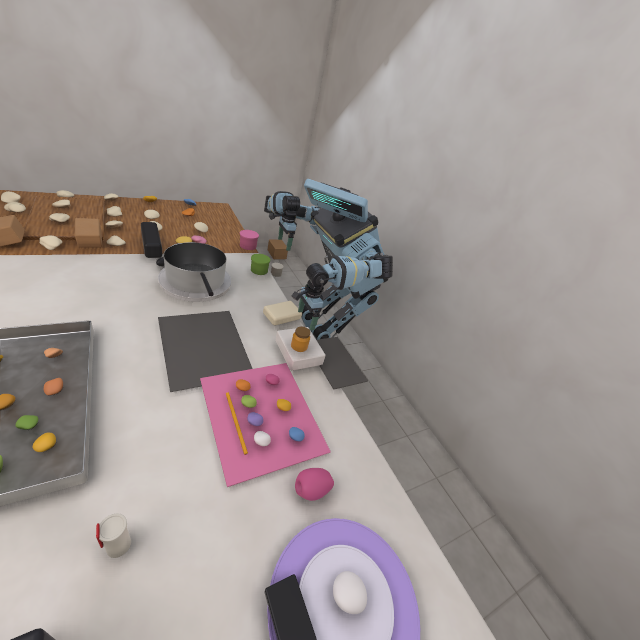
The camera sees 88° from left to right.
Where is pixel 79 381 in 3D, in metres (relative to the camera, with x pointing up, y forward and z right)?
(-0.214, 1.156, -0.838)

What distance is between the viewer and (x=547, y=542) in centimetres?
166.8

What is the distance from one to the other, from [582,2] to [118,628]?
8.236 feet

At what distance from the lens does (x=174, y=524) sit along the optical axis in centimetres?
89.3

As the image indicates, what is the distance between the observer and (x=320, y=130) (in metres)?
3.163

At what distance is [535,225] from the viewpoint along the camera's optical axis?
1563 millimetres

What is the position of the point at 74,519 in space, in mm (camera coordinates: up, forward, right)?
(-512, 852, -631)

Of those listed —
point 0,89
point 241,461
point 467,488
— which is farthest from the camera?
point 0,89

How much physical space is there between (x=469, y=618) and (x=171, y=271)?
5.485ft

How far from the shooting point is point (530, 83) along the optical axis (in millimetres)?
1518

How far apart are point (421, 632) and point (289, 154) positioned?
3564 millimetres

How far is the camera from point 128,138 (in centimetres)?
271.8

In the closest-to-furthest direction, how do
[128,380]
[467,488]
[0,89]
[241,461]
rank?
[241,461], [128,380], [467,488], [0,89]

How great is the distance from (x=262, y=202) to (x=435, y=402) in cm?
263.7

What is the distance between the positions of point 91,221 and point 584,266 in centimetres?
241.3

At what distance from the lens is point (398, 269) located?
7.924ft

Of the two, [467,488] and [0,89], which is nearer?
[467,488]

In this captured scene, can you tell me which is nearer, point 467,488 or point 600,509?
point 600,509

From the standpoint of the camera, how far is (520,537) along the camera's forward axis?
1.793m

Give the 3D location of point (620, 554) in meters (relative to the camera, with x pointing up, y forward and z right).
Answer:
(-0.991, 1.402, 1.270)

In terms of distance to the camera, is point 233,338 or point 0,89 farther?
point 0,89

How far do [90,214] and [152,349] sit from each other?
1.264 m

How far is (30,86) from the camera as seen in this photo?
230.5cm
